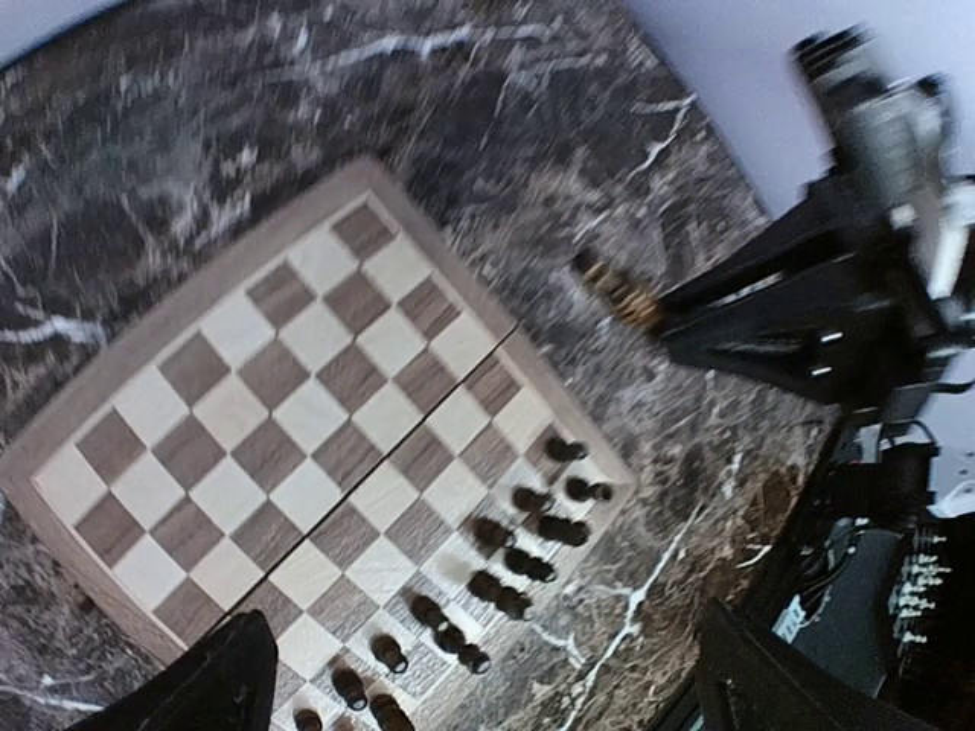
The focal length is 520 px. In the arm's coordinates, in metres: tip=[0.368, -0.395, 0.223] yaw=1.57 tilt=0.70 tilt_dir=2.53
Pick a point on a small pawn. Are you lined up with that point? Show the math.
Small pawn: at (346, 681)
Where the gripper would land if it went straight down: (329, 518)
Error right in the image ≈ 0.004 m
Error up in the image ≈ -0.094 m
Image right, in the arm's axes = (cos(yaw), sin(yaw)) = (cos(1.57), sin(1.57)) = (0.001, 1.000)
Image up, in the arm's axes = (-sin(yaw), cos(yaw)) = (-1.000, 0.001)
Move = error right * image right + error up * image up = 0.004 * (0.001, 1.000) + (-0.094) * (-1.000, 0.001) = (0.094, 0.004) m
Goal = tip + move = (0.368, -0.395) + (0.094, 0.004) = (0.462, -0.391) m
Distance to move = sqrt(0.094^2 + 0.004^2) = 0.094 m
Lined up (within 0.02 m)? 0.094 >= 0.02, so no
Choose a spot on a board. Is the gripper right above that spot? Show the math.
Board: at (290, 445)
Where the gripper would land if it went straight down: (329, 518)
Error right in the image ≈ -0.020 m
Error up in the image ≈ 0.039 m
Image right, in the arm's axes = (cos(yaw), sin(yaw)) = (cos(1.57), sin(1.57)) = (0.001, 1.000)
Image up, in the arm's axes = (-sin(yaw), cos(yaw)) = (-1.000, 0.001)
Move = error right * image right + error up * image up = -0.020 * (0.001, 1.000) + 0.039 * (-1.000, 0.001) = (-0.039, -0.020) m
Goal = tip + move = (0.368, -0.395) + (-0.039, -0.020) = (0.329, -0.415) m
Distance to move = sqrt((-0.039)^2 + (-0.020)^2) = 0.044 m
Lined up (within 0.02 m)? 0.044 >= 0.02, so no
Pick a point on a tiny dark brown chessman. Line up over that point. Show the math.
Tiny dark brown chessman: at (387, 651)
Where the gripper would land if it went straight down: (329, 518)
Error right in the image ≈ 0.026 m
Error up in the image ≈ -0.075 m
Image right, in the arm's axes = (cos(yaw), sin(yaw)) = (cos(1.57), sin(1.57)) = (0.001, 1.000)
Image up, in the arm's axes = (-sin(yaw), cos(yaw)) = (-1.000, 0.001)
Move = error right * image right + error up * image up = 0.026 * (0.001, 1.000) + (-0.075) * (-1.000, 0.001) = (0.075, 0.026) m
Goal = tip + move = (0.368, -0.395) + (0.075, 0.026) = (0.443, -0.369) m
Distance to move = sqrt(0.075^2 + 0.026^2) = 0.079 m
Lined up already (within 0.02 m)? 0.079 >= 0.02, so no
